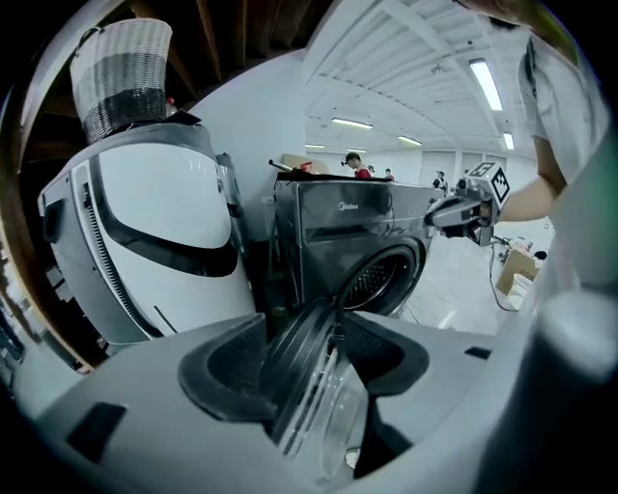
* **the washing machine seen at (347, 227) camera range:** 33.0 cm
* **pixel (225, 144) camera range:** 121.9 cm
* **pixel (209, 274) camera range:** 38.2 cm
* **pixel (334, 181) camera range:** 28.4 cm
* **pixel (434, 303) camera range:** 142.8 cm
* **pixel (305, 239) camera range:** 31.7 cm
